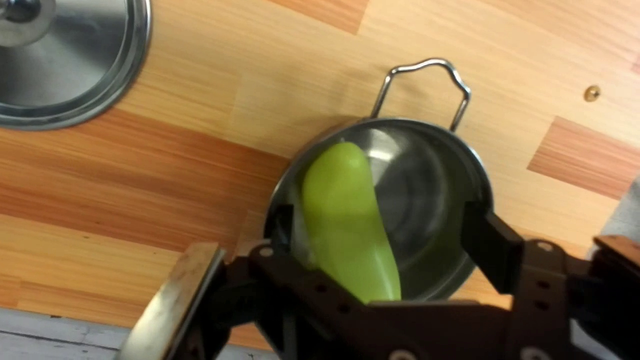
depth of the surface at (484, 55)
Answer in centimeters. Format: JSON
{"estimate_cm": 16.4}

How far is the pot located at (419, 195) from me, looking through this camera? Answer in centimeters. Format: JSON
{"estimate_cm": 17.5}

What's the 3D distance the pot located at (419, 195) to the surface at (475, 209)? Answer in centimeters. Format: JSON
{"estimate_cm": 2.7}

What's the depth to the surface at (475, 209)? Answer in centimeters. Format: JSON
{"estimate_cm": 15.5}

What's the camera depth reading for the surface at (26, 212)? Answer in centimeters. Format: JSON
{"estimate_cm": 16.2}

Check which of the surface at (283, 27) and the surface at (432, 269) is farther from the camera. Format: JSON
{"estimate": "surface at (432, 269)"}

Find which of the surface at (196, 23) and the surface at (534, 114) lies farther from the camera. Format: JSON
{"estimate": "surface at (534, 114)"}

